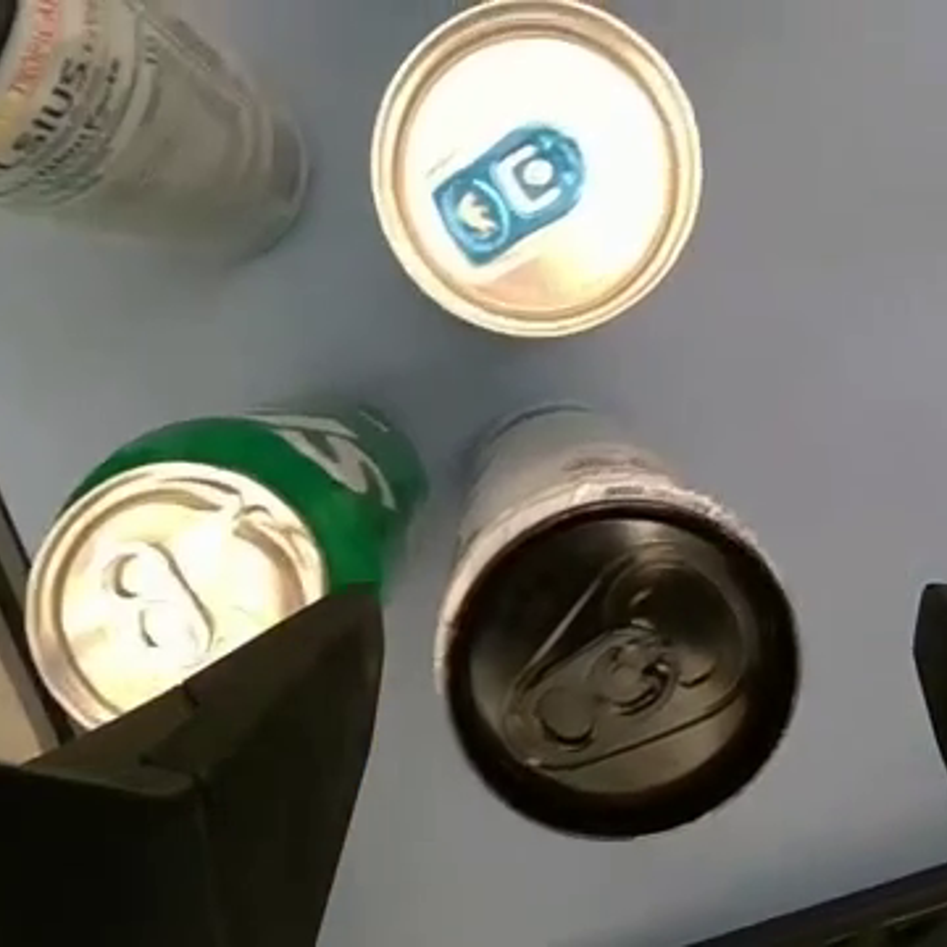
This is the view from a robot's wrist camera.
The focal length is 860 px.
State whether the tall white can seen at (40, 96) appears to the left or right of the gripper in the photo. -> Left.
Which side of the image would the tall white can seen at (40, 96) move toward on its way to the blue-tabbed can seen at (535, 161), the left or the right? -> Right.
Which vertical direction in the frame gets the tall white can seen at (40, 96) over to the green can seen at (180, 593)? -> Down.
Does the green can seen at (180, 593) lie to the left of the claw here? -> Yes.
